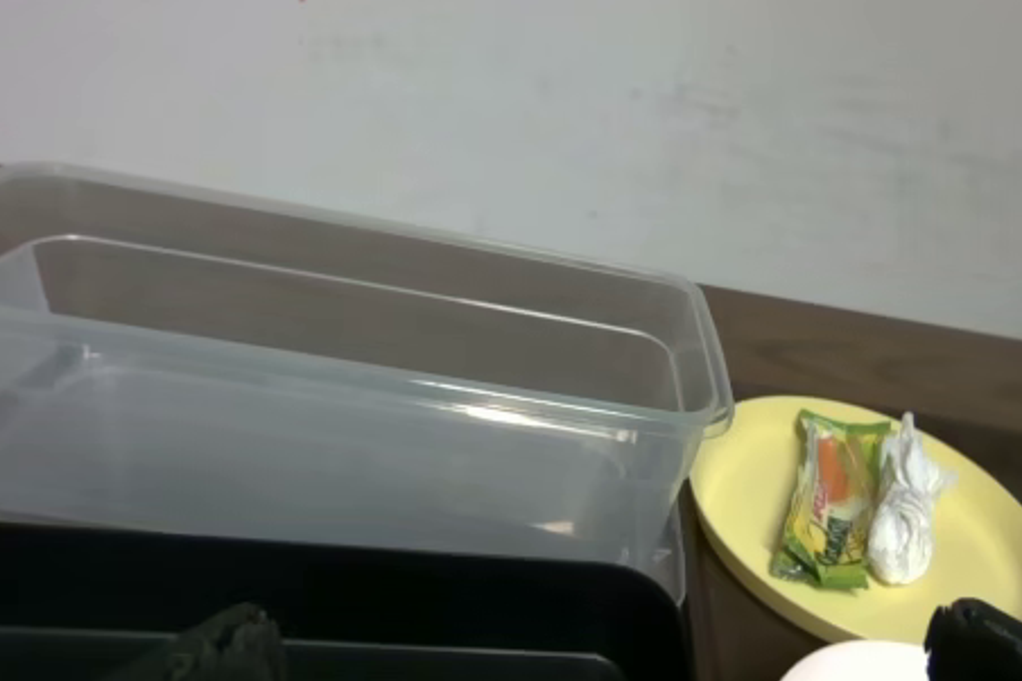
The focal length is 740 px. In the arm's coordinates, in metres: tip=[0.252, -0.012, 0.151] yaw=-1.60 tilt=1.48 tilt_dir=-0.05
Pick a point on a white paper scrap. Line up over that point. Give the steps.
White paper scrap: pixel (907, 523)
Going straight down, the gripper lands: below the image
Offset right in the image ≈ 0.177 m
Offset up in the image ≈ 0.201 m
Image right, in the arm's axes = (cos(yaw), sin(yaw)) = (cos(-1.60), sin(-1.60)) = (-0.029, -1.000)
Image up, in the arm's axes = (-sin(yaw), cos(yaw)) = (1.000, -0.029)
Move = offset right * image right + offset up * image up = 0.177 * (-0.029, -1.000) + 0.201 * (1.000, -0.029) = (0.196, -0.183) m
Goal = tip + move = (0.252, -0.012) + (0.196, -0.183) = (0.448, -0.195) m
Distance to move = sqrt(0.196^2 + (-0.183)^2) = 0.268 m
Lined up already (within 0.02 m)? 0.268 >= 0.02, so no
